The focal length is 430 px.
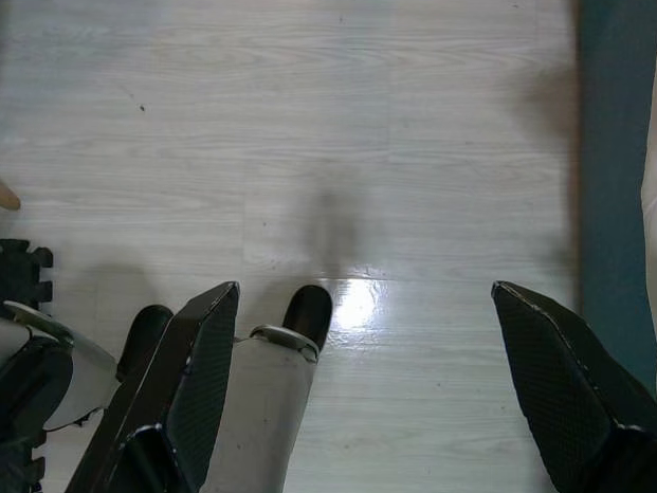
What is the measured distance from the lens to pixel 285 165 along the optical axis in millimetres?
669

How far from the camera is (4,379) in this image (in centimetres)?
30.2

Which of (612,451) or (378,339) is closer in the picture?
(612,451)

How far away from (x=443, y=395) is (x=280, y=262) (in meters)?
0.325

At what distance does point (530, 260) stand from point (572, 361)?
64.5 cm

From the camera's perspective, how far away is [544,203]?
2.135 ft

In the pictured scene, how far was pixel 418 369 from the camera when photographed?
0.661m

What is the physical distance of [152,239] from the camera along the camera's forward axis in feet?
2.210

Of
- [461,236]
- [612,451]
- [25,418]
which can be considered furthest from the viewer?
[461,236]

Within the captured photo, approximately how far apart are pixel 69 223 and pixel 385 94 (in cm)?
54.1

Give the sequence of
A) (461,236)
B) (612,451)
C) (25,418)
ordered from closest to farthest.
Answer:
(612,451) < (25,418) < (461,236)

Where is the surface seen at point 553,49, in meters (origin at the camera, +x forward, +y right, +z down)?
(0.657, 0.352, -0.308)

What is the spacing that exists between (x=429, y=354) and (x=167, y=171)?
50.1cm

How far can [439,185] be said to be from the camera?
0.661 metres

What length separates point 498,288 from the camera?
4.25 inches

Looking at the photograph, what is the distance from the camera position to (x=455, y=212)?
661 mm

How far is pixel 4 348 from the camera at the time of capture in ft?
1.045

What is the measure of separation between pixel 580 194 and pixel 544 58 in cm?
21.9

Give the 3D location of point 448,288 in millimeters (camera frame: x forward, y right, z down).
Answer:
(663, 186, 65)

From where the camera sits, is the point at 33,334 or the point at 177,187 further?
the point at 177,187

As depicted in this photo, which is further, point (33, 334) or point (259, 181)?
point (259, 181)

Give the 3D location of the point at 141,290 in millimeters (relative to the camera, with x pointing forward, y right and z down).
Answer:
(671, -294, 69)

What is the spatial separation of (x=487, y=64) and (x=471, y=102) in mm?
65
